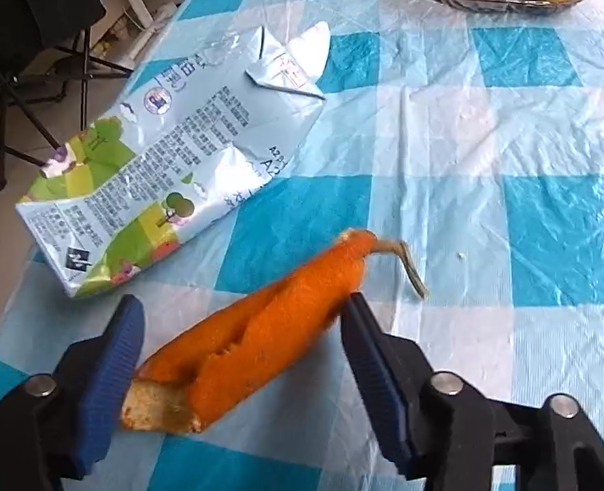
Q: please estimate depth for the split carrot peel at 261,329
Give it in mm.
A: 114 mm
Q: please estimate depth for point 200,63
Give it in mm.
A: 148 mm
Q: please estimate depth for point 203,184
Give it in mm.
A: 150 mm
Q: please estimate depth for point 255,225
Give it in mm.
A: 168 mm
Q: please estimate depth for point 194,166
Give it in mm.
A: 150 mm
